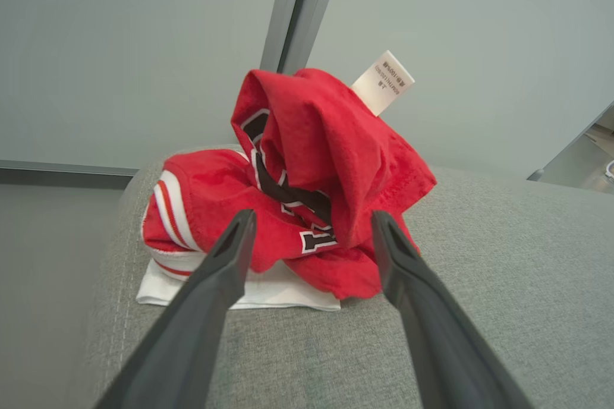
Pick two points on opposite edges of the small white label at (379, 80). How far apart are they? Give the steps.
Real size: about 2.5 cm
Edges: (368, 68), (396, 98)
Apparent size = sqrt((396 - 368)^2 + (98 - 68)^2) = 41 px
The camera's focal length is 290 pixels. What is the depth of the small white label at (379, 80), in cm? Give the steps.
Depth = focal length * real size / apparent size = 290 * 2.5 / 41 = 17.7 cm
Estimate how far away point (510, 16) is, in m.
0.569
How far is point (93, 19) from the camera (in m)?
0.407
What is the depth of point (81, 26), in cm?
40.8
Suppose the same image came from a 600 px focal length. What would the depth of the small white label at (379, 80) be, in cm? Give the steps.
Depth = focal length * real size / apparent size = 600 * 2.5 / 41 = 36.6 cm
